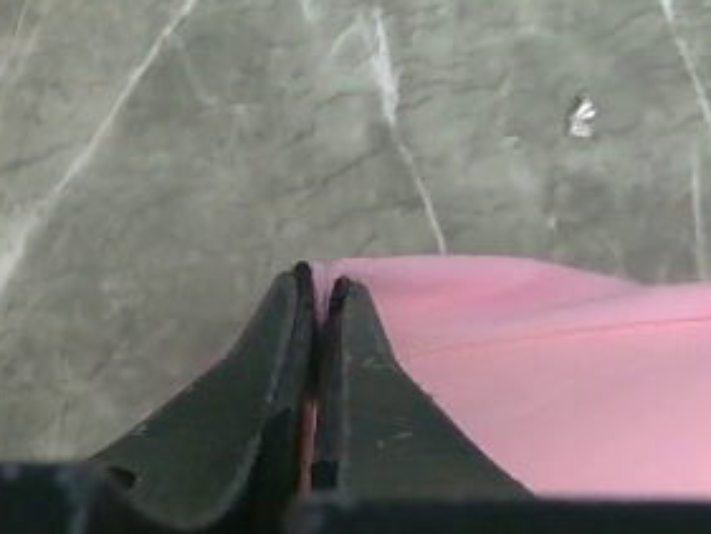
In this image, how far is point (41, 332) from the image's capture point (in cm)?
22.0

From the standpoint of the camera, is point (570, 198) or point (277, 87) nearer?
point (277, 87)

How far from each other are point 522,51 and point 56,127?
0.129 meters

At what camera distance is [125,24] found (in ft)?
0.779

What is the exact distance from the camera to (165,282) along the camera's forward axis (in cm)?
23.1

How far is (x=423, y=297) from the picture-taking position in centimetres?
24.2

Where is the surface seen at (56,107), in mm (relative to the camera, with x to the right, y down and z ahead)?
(-69, -37, 229)

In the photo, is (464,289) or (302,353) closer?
(302,353)

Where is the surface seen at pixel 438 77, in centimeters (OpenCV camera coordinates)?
(2.3, -5.1, 26.5)

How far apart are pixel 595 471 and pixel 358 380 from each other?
0.536ft

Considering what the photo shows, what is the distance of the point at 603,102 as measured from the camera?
0.923 ft

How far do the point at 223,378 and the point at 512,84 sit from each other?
7.42 inches

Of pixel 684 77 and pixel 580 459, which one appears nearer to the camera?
pixel 580 459

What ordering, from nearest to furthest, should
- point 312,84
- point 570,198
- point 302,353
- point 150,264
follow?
point 302,353 < point 150,264 < point 312,84 < point 570,198

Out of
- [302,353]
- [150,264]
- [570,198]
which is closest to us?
[302,353]

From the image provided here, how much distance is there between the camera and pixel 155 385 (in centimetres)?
22.7

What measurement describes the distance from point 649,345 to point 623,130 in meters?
0.065

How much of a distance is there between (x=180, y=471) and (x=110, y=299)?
0.501 ft

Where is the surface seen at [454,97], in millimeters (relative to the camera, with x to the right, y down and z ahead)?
(27, -46, 265)

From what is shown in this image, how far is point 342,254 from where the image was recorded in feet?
0.810

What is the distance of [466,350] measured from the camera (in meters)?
0.243

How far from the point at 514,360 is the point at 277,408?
0.157 metres

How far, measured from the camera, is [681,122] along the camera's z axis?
290 mm
